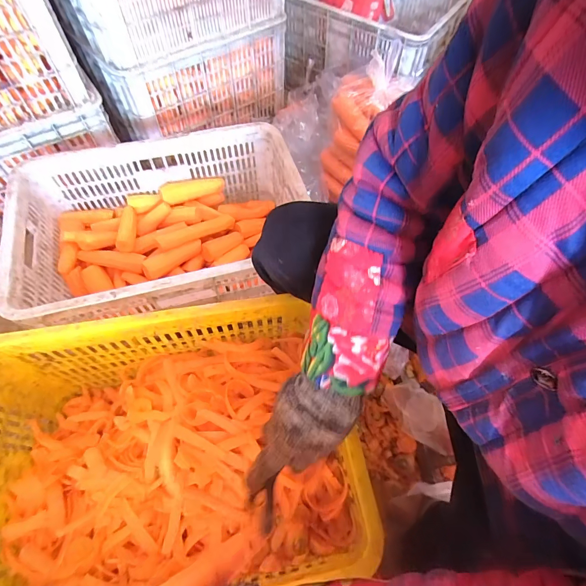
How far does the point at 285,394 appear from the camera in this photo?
1.212ft

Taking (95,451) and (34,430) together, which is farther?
(34,430)

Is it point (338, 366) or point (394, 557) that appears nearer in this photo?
point (338, 366)

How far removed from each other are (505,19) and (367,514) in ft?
1.491

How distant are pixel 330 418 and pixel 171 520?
0.943ft

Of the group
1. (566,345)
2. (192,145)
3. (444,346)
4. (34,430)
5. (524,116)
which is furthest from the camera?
(192,145)

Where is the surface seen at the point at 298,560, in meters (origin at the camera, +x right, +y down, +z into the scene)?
(0.007, 0.332, 0.431)

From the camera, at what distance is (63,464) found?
1.844ft

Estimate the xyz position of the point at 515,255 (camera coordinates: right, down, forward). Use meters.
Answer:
(0.117, -0.020, 0.178)

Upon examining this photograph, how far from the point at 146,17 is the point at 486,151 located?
891 mm

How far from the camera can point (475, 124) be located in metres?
0.204

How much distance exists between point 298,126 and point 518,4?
36.58 inches

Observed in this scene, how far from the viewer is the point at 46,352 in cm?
52.7

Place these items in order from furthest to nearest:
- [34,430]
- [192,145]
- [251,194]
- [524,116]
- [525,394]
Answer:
[251,194] > [192,145] > [34,430] > [525,394] > [524,116]

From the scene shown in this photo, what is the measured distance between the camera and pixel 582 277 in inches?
6.89

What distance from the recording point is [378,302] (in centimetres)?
32.0

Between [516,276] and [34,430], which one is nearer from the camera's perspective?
[516,276]

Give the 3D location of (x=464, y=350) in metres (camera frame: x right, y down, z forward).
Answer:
(0.120, 0.040, 0.239)

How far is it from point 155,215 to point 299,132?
498 millimetres

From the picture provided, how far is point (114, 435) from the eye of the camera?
21.73 inches

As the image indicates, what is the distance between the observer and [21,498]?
52.6cm

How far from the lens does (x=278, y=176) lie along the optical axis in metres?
0.773

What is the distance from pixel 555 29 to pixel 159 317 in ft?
1.646
